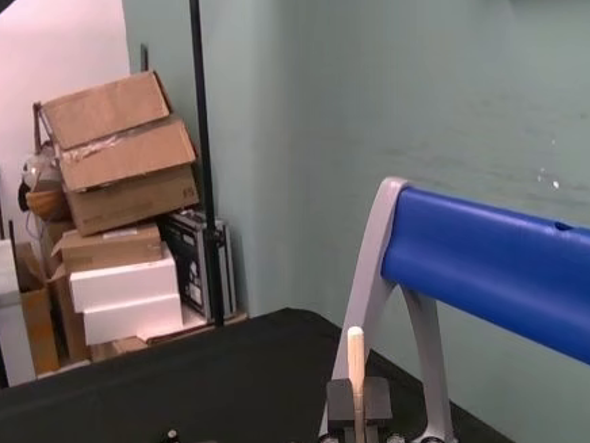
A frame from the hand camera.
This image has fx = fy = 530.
pixel 290,434 depth: 55.2 centimetres.
point-to-point distance pixel 543,408–pixel 525,282: 62.8 centimetres.
pixel 435,278 to pixel 317,263 straight line: 97.9 centimetres.
sensor-to-pixel 317,263 distance: 133.7 centimetres.
pixel 150,171 depth from viewpoint: 170.3 centimetres.
pixel 435,278 camera depth: 36.1 centimetres.
